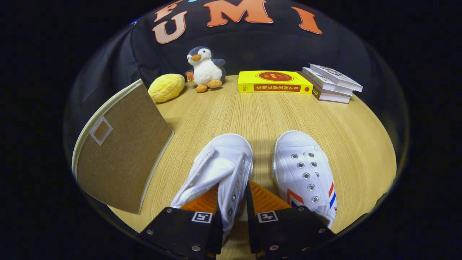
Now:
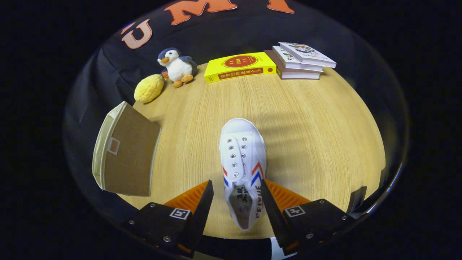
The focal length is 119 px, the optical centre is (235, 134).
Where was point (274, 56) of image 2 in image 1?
[307, 77]
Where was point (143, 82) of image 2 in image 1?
[163, 76]
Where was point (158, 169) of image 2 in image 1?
[158, 185]
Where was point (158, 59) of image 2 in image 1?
[189, 55]
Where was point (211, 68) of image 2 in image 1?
[244, 77]
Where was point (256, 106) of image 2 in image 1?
[302, 123]
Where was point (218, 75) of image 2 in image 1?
[254, 85]
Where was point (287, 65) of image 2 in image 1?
[324, 86]
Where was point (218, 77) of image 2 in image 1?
[253, 88]
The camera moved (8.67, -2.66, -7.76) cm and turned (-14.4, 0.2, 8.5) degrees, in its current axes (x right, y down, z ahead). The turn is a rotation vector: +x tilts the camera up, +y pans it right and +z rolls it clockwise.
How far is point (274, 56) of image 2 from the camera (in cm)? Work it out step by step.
Same point in image 1: (307, 77)
Lens distortion: too large to triangulate
Depth ≈ 35.6 cm
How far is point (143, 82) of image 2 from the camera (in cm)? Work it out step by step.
Same point in image 1: (163, 76)
Lens distortion: too large to triangulate
Depth ≈ 36.7 cm
